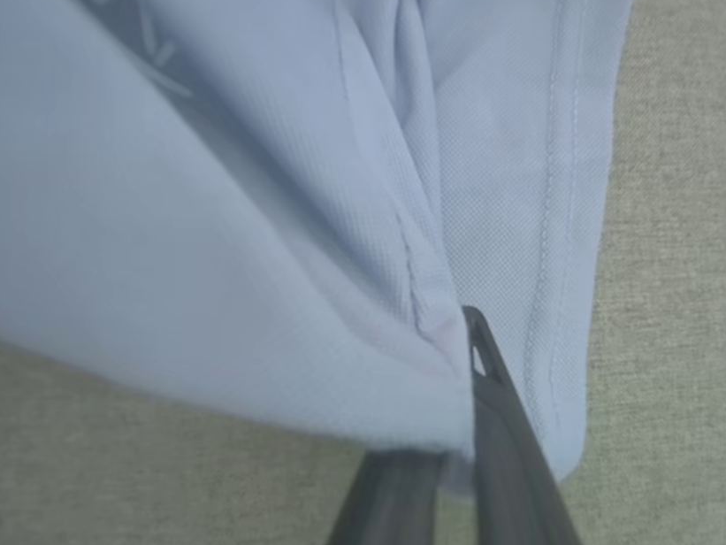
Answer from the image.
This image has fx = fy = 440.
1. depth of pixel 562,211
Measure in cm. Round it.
approx. 11 cm
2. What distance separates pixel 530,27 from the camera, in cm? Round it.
approx. 12 cm
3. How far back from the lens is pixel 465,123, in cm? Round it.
approx. 12 cm
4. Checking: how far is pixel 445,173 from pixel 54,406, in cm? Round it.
approx. 11 cm
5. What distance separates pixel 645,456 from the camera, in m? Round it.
approx. 0.11 m
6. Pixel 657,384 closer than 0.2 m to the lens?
yes
